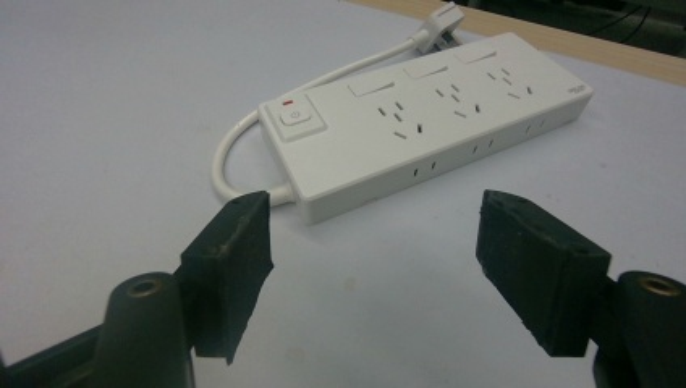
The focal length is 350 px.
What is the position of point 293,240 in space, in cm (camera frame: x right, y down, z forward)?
(-2.6, 2.5, 19.4)

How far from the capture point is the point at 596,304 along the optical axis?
0.07 m

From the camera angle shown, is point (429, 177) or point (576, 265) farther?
point (429, 177)

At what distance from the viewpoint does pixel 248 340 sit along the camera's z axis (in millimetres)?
163

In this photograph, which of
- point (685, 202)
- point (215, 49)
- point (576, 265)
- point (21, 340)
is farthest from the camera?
point (215, 49)

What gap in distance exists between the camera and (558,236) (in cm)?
7.3

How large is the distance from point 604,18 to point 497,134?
1.65m

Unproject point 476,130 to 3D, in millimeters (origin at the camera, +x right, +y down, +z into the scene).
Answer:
(81, -39, 210)

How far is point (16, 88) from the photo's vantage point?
27.4 cm

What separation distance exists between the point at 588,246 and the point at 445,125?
15.3cm

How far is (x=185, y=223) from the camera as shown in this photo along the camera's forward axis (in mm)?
200

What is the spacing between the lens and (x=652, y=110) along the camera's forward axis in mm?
258

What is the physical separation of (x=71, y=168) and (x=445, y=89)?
0.25 meters

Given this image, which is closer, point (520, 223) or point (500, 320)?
point (520, 223)

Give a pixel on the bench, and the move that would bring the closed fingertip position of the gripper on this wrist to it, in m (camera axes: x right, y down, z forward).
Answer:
[97,113], offset (-0.189, -0.068, 0.145)

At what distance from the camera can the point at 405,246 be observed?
0.19m

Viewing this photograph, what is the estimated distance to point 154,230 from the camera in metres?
0.20

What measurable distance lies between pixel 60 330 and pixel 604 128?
0.35 meters
